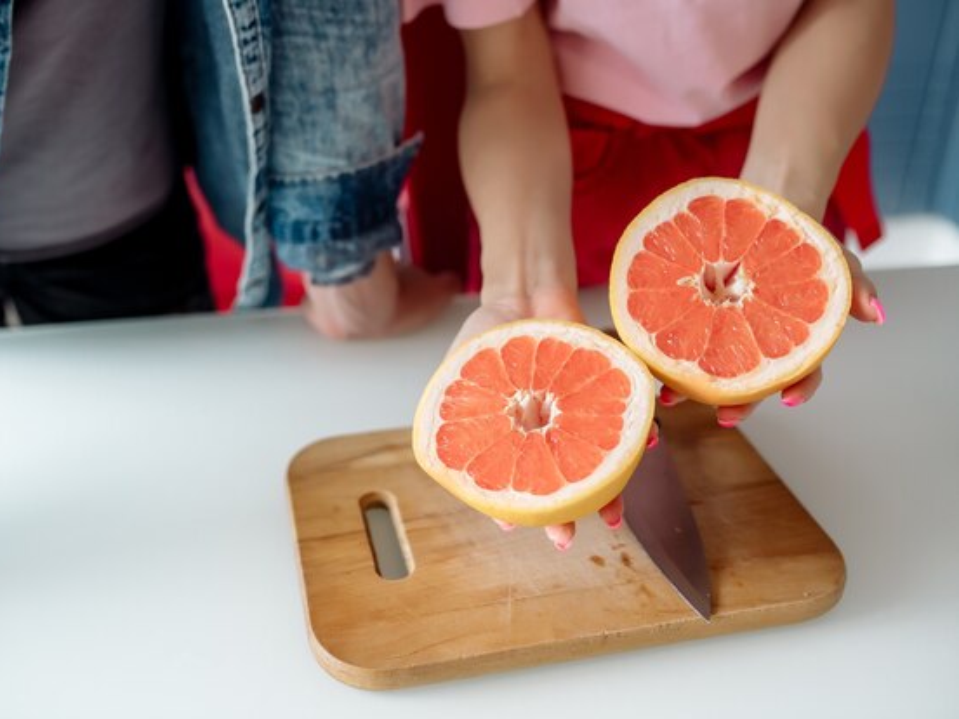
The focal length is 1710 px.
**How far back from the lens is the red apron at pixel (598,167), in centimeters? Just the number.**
117.7

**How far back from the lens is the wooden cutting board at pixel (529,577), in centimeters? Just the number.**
93.8

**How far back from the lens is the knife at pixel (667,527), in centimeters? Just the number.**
95.5

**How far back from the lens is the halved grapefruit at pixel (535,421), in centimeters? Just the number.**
90.9

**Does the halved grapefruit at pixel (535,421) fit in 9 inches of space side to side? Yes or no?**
yes

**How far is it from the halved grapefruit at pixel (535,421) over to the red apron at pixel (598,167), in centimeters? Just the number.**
32.1

